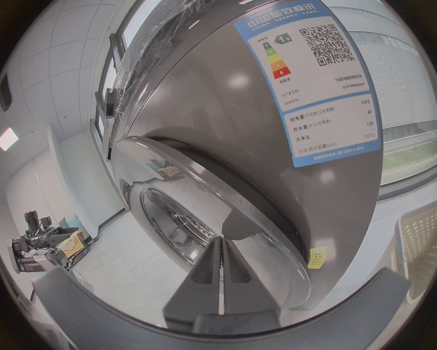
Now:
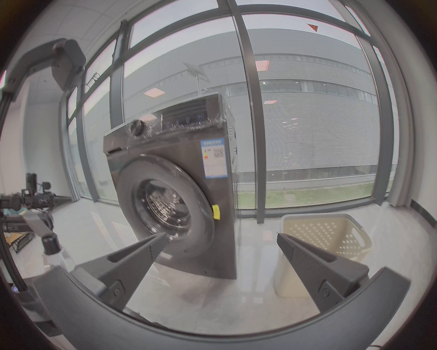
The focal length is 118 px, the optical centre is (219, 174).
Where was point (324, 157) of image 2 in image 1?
out of view
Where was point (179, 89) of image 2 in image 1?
hidden
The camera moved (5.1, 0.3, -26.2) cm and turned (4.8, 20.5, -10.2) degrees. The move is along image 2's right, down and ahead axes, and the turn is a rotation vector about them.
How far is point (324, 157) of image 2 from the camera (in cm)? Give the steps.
In image 1: out of view, so can't triangulate
Depth: about 78.0 cm
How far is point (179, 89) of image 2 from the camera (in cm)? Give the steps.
In image 1: hidden, so can't triangulate
Depth: about 88.7 cm
